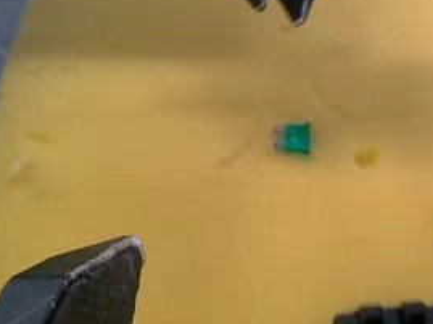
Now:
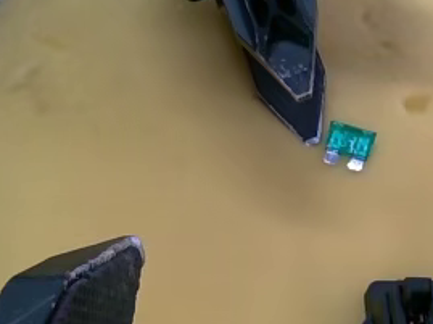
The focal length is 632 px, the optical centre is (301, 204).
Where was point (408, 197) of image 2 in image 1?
[362, 240]
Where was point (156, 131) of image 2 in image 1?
[139, 205]
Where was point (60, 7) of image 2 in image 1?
[46, 105]
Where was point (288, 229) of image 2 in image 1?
[260, 278]
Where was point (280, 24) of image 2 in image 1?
moved
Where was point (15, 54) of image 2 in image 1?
[10, 150]
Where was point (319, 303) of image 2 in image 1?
out of view
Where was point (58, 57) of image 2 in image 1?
[48, 149]
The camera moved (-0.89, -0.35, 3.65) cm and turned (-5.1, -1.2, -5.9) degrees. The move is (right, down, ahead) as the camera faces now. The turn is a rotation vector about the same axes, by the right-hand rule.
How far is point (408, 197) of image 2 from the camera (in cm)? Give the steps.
In image 1: (362, 240)
Lens distortion: small
Corrected for the turn = (362, 240) rotated by (5.1, 1.2, 5.9) degrees = (374, 191)
Disparity in x = 374 - 408 = -34 px
Pixels from centre = 374 - 301 = 73 px
Depth = (focal length * move right - pixels from centre * move ahead) / disparity = (632 * (-0.89) - 73 * 3.65) / (-34) = (-562.48 - 266.45) / (-34) = -828.93 / (-34) = 24.4 cm
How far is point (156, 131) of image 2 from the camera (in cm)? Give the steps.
In image 1: (139, 205)
Lens distortion: small
Corrected for the turn = (139, 205) rotated by (5.1, 1.2, 5.9) degrees = (156, 133)
Disparity in y = 133 - 131 = 2 px, too small to triangulate
Depth ≈ 24.3 cm
